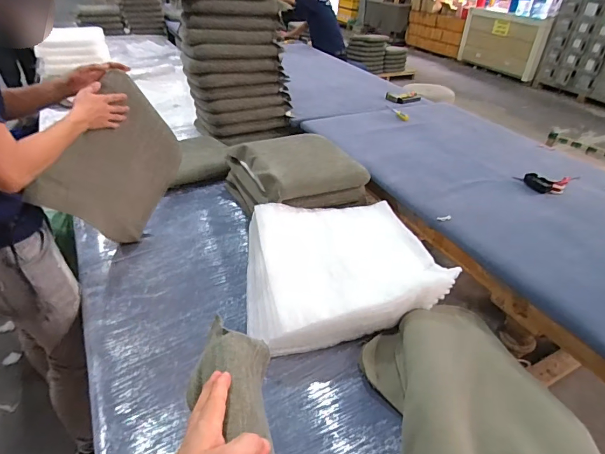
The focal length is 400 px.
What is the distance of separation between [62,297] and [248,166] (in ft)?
2.48

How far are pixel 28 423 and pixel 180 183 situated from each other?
41.20 inches

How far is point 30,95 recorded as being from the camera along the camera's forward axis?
1068mm

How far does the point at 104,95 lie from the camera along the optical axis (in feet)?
3.50

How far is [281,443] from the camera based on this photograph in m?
0.84

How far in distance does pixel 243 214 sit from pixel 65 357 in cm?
71.6

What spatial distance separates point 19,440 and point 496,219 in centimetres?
186.3

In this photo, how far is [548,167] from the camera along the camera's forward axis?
168.4 centimetres

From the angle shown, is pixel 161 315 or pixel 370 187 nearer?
pixel 161 315

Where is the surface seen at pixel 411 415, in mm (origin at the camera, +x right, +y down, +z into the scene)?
(225, 388, 807)

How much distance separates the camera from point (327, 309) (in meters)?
1.00

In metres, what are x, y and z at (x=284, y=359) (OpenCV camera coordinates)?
(-0.045, 0.340, 1.023)

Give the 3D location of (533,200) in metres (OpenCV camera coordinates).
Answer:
(0.868, -0.100, 1.448)

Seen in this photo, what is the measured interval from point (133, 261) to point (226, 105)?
101.2 centimetres

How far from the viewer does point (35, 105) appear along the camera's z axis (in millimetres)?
1072

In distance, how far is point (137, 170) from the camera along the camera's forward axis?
1.29 meters

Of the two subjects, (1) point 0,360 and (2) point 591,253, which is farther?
(1) point 0,360

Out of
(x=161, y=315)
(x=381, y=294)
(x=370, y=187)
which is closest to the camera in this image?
(x=381, y=294)

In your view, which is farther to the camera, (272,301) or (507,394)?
(272,301)

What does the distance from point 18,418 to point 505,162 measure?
221.5 cm

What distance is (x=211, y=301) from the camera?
1.17 m

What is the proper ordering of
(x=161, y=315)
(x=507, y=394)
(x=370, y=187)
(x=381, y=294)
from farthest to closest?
1. (x=370, y=187)
2. (x=161, y=315)
3. (x=381, y=294)
4. (x=507, y=394)

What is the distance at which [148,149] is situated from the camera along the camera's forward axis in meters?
1.32
